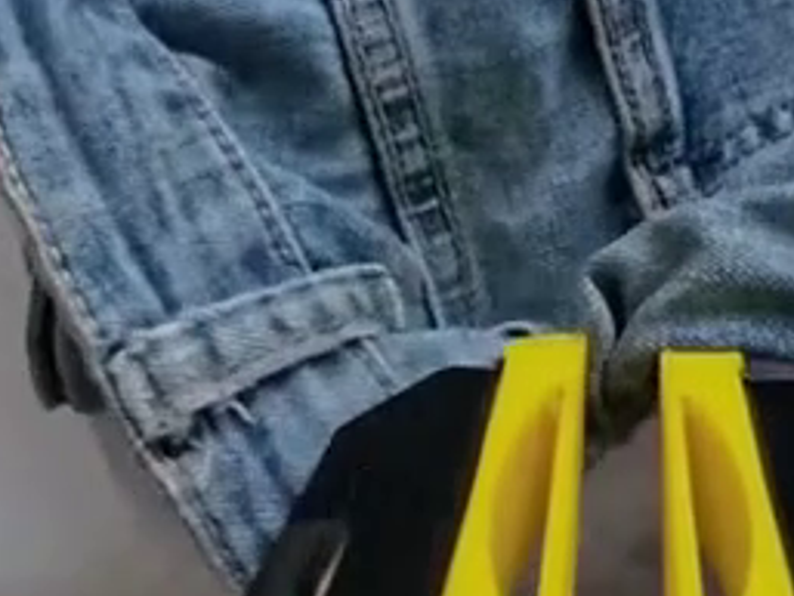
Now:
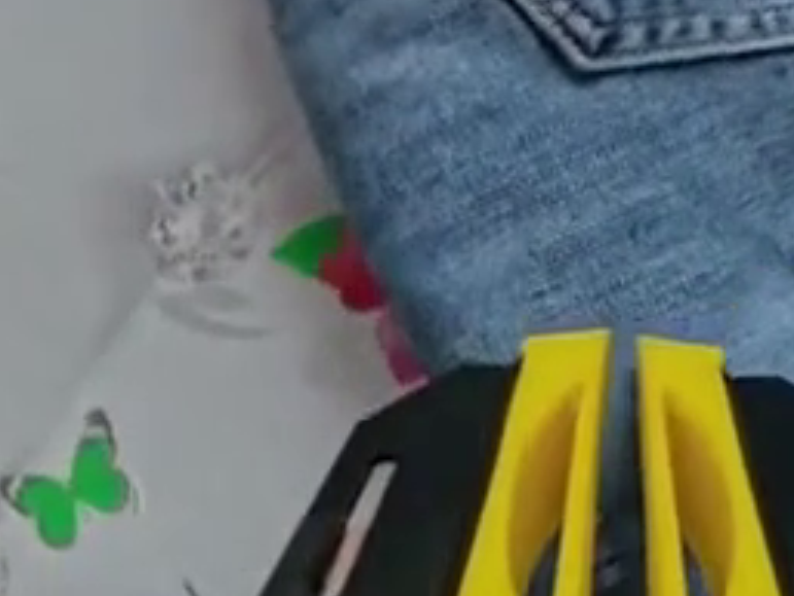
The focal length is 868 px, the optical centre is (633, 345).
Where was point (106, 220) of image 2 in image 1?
out of view
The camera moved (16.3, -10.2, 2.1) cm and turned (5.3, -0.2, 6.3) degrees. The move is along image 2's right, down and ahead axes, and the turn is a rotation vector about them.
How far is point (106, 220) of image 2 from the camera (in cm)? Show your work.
Same point in image 1: out of view, so can't triangulate
Depth by eye ≈ 18.9 cm
